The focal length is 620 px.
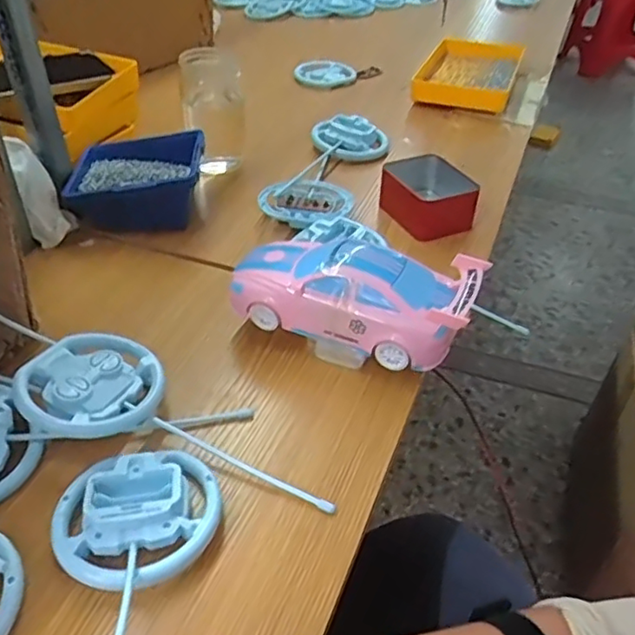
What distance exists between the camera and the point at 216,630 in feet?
1.196

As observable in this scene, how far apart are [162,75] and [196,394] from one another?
0.730 metres

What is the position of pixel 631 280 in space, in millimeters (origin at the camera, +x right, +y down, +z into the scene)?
(846, -99, 1662)

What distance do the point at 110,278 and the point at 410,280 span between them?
1.011ft

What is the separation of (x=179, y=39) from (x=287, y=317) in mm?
729

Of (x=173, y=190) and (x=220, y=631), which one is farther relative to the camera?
(x=173, y=190)

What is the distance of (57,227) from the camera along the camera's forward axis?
2.093 ft

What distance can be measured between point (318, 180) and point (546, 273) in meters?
1.144

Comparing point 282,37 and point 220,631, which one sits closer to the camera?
point 220,631

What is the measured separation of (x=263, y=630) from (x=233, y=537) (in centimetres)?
6.2

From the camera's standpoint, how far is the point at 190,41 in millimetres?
1041

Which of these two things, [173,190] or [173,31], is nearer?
[173,190]

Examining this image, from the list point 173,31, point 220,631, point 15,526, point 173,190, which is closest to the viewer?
point 220,631

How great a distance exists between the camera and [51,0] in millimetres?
856

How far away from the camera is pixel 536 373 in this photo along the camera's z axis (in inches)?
57.19

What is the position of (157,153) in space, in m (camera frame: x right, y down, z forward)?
(-0.181, -0.186, 0.695)

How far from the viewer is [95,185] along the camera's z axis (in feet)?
2.167

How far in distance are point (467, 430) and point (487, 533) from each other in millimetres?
241

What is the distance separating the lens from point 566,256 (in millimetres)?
1710

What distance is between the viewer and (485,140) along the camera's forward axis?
857 mm

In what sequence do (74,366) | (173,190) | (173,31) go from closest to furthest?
(74,366), (173,190), (173,31)

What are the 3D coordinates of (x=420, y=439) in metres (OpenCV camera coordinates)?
(0.225, 0.267, 1.350)

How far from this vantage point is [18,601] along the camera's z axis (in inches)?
14.17
